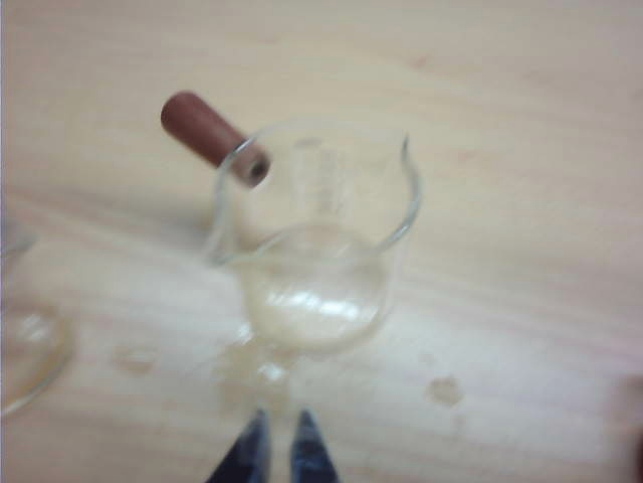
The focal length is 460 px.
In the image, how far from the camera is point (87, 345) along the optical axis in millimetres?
157

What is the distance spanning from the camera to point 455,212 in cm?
20.3

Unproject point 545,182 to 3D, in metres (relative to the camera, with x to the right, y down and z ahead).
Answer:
(0.103, -0.027, 0.217)

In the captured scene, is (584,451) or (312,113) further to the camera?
(312,113)

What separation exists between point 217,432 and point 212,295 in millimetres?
49

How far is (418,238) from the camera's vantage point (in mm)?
192

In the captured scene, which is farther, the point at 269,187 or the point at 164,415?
the point at 269,187

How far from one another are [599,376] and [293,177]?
14.3cm

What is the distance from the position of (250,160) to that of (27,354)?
0.321ft

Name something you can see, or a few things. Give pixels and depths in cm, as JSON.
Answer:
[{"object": "reddish-brown stub handle", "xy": [205, 131], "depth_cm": 15.7}]

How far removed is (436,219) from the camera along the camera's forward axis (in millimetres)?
200

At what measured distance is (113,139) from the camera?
0.222 meters

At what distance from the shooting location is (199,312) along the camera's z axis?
0.546ft

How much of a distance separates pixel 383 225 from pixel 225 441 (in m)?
0.104

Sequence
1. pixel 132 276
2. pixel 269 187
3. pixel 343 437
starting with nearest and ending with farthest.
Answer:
1. pixel 343 437
2. pixel 132 276
3. pixel 269 187

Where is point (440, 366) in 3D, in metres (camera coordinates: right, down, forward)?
(0.039, 0.044, 0.158)

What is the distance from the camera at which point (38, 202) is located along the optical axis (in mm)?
195

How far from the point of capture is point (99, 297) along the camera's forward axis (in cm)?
16.9
